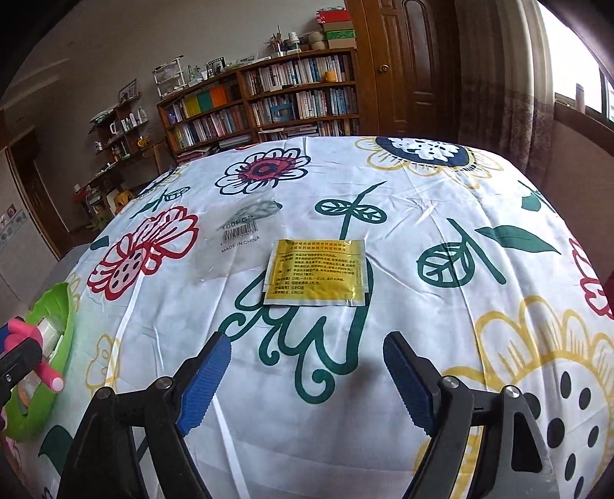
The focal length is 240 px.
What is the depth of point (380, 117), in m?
1.461
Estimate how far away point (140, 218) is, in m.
0.307
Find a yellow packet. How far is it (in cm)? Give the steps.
Position in the image: (321, 271)
Endpoints: (267, 272), (366, 273)
Size in the image = √((366 − 267)² + (273 − 272)²) = 99 px
Actual size ≈ 7.3 cm
Depth = focal length × actual size / size in the image = 240 × 7.3 / 99 = 17.7 cm
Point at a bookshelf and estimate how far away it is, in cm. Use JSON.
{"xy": [280, 98], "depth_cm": 135.2}
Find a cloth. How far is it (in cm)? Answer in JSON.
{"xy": [482, 278], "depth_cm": 14.2}
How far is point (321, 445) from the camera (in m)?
0.095
